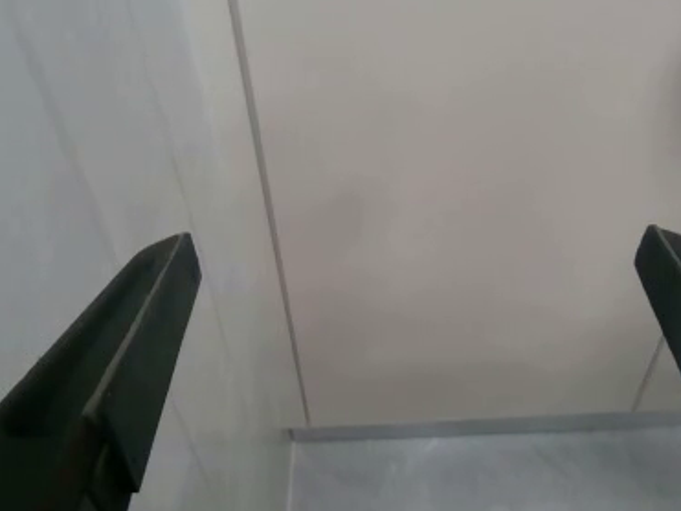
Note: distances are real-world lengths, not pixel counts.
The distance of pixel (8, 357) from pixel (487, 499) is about 26 inches.
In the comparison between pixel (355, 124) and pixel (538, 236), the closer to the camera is pixel (355, 124).
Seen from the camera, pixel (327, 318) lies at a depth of 24 inches.
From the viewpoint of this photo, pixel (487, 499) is 29 inches away.
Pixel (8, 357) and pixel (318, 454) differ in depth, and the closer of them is pixel (8, 357).
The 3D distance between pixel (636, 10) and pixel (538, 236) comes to 8 inches.
